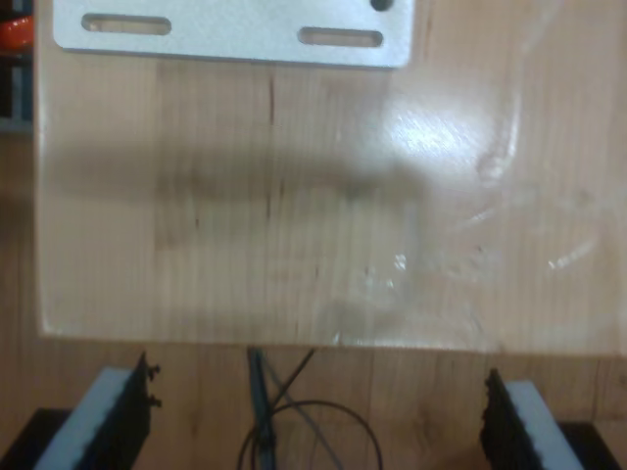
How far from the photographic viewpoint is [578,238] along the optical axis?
0.234 meters

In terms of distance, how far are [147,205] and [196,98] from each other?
1.71 inches

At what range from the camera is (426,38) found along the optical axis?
0.220 metres

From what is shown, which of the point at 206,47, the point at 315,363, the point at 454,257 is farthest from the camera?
the point at 315,363

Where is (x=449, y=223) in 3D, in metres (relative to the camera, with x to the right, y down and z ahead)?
(0.049, -0.004, 0.230)

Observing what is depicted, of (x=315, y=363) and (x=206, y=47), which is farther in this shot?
(x=315, y=363)

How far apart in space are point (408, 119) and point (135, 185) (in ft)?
0.341

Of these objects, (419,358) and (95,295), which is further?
(419,358)

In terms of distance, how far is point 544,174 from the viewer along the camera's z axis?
23.0 centimetres

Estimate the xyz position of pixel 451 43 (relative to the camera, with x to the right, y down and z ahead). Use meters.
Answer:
(0.048, -0.070, 0.221)

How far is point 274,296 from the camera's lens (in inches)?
9.04

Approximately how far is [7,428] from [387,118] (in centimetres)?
88.2

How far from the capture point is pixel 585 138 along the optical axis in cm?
23.0

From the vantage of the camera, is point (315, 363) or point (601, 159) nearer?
point (601, 159)

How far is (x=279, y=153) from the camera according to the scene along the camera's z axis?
0.730ft

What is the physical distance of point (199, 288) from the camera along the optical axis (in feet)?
0.746

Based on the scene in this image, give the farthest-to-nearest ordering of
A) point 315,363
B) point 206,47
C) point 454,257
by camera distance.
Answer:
point 315,363 → point 454,257 → point 206,47

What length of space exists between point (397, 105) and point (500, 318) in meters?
0.093

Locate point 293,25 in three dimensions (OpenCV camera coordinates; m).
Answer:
(-0.010, -0.073, 0.213)

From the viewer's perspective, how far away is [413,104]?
0.223 m

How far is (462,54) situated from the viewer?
0.222 meters

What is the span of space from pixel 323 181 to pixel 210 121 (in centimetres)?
4.7
